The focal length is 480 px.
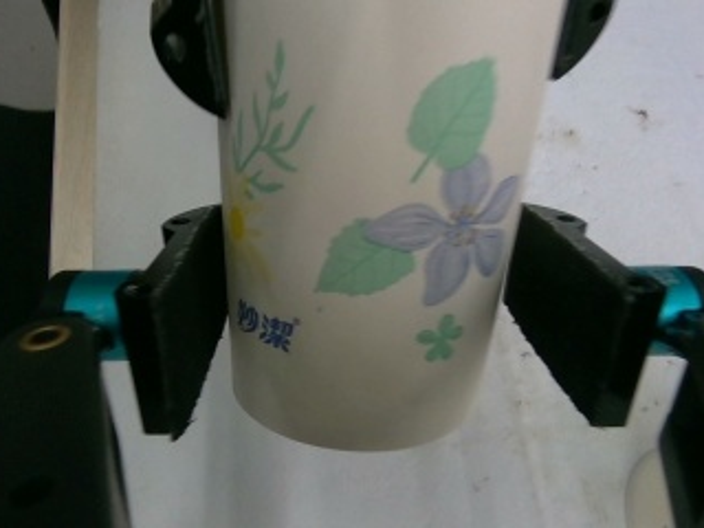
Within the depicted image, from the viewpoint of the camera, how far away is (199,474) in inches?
5.69

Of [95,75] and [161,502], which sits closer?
[161,502]

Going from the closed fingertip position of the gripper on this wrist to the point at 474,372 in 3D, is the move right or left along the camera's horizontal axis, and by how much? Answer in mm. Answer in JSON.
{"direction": "right", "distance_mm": 17}

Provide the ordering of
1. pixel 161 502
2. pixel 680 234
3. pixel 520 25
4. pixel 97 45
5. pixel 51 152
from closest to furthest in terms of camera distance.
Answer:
pixel 520 25 → pixel 161 502 → pixel 97 45 → pixel 680 234 → pixel 51 152

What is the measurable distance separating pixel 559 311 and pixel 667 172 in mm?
206

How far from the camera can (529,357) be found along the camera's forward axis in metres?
0.187

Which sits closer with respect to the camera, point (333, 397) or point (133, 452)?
point (333, 397)

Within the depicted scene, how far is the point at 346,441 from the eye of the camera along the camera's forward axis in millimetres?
79

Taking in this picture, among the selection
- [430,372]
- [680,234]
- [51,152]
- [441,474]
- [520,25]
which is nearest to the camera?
[520,25]

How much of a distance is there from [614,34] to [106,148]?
27.0 centimetres

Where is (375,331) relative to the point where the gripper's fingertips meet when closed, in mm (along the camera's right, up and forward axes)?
(0, -3, -44)

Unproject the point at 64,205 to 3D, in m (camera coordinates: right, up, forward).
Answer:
(-0.101, 0.020, 0.162)

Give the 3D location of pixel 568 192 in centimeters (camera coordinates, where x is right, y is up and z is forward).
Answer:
(9.8, 3.3, 22.2)

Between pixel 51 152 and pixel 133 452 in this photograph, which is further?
pixel 51 152

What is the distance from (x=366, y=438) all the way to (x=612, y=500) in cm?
14.3

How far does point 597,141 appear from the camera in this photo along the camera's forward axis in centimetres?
23.7

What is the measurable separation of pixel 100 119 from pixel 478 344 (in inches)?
6.54

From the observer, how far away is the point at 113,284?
0.225 ft

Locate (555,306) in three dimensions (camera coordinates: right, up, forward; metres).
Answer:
(0.035, -0.007, 0.084)

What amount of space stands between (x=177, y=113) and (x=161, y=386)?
148 mm

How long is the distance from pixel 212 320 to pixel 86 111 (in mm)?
137

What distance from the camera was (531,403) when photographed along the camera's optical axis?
18.1 cm

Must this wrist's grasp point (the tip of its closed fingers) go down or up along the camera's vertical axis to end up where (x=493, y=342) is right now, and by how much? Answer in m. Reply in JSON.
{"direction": "down", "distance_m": 0.024}

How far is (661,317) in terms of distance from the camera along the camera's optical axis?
0.072m

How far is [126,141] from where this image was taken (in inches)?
6.92

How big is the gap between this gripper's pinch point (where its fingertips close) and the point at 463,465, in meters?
0.090

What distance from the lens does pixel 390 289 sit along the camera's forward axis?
6.7cm
